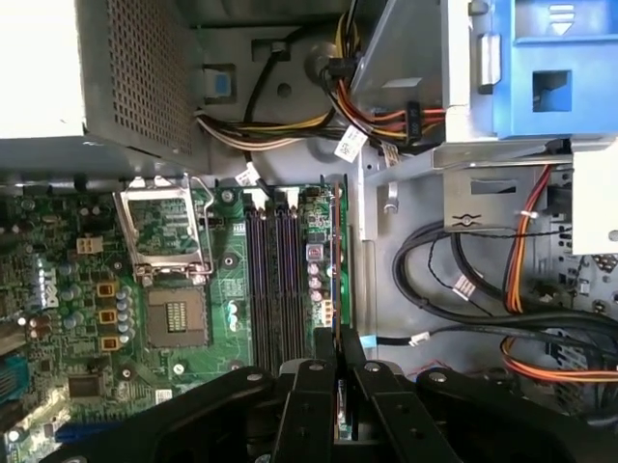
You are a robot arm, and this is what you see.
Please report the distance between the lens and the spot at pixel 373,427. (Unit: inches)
3.6 in
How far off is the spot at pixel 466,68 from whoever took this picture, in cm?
10.4 cm
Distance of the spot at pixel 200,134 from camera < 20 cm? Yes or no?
no
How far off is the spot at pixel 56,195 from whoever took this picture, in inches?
9.9 in
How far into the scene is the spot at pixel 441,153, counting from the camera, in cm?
12.3 cm
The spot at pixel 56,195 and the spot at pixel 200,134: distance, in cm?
10.6 cm
